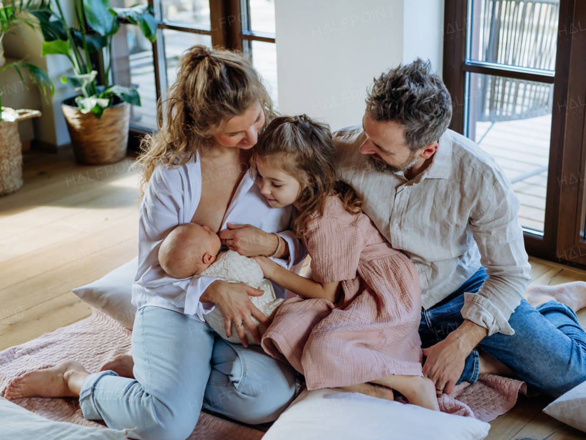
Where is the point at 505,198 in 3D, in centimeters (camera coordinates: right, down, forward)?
(52, -5, 156)

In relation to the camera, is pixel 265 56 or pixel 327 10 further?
pixel 265 56

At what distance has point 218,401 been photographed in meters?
1.67

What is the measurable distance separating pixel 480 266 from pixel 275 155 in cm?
72

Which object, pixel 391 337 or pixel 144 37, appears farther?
pixel 144 37

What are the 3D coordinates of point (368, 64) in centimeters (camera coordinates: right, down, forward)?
(29, -61, 251)

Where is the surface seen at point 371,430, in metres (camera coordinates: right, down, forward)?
(0.17, 0.46, 1.40)

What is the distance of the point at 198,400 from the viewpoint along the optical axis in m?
1.63

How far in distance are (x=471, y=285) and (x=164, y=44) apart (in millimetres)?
2519

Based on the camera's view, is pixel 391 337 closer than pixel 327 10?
Yes

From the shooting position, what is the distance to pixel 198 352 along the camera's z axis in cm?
165

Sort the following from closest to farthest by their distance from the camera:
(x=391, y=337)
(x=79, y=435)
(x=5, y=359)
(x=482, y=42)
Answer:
(x=79, y=435)
(x=391, y=337)
(x=5, y=359)
(x=482, y=42)

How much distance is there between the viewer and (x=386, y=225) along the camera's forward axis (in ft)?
5.53

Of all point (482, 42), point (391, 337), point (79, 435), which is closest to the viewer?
point (79, 435)

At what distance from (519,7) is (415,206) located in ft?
3.72

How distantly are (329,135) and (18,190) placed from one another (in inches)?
94.6

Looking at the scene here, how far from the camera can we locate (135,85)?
398 centimetres

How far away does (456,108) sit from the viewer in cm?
257

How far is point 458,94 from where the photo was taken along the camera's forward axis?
8.34 feet

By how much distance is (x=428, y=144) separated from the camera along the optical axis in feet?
4.99

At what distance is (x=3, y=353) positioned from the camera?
2.04 m

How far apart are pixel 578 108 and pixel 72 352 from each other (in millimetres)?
1886

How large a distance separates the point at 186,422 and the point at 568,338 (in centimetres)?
103
